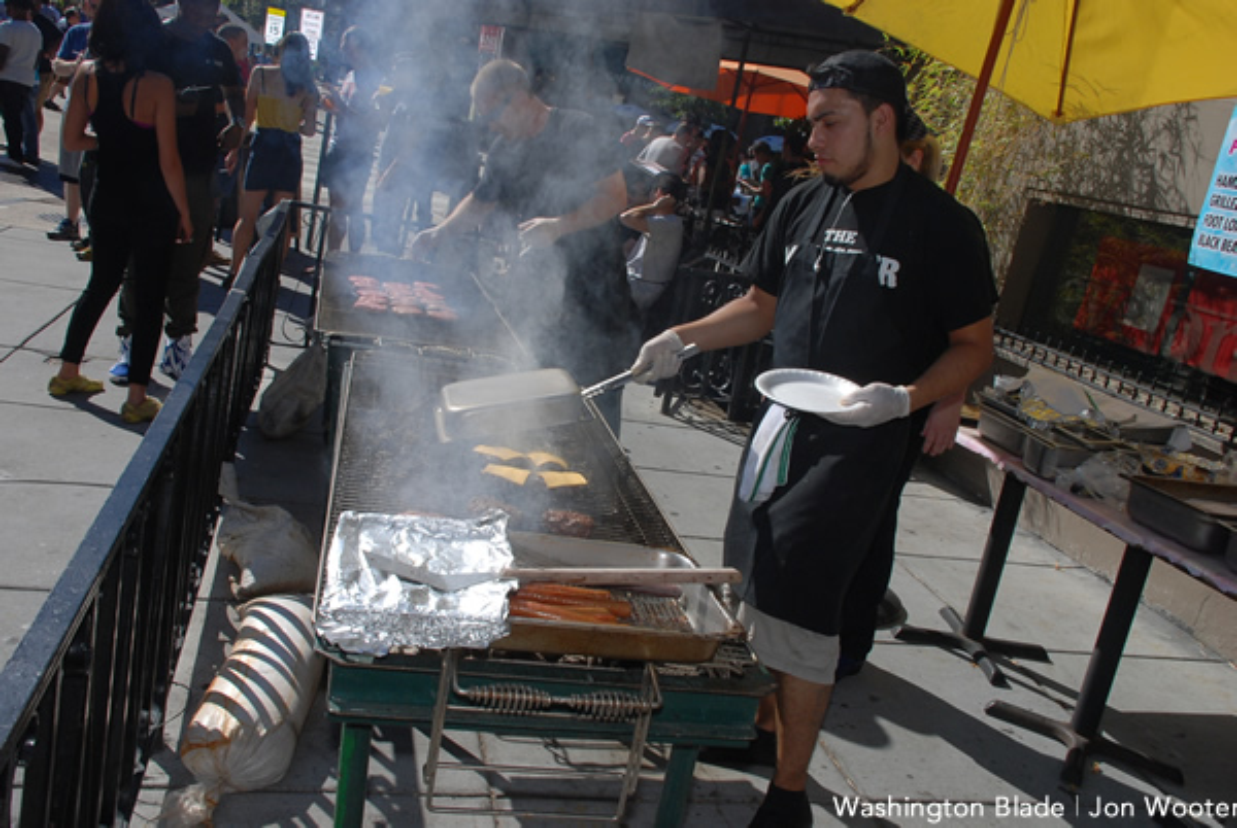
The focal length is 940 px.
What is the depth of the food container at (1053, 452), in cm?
398.0
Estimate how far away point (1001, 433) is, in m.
4.285
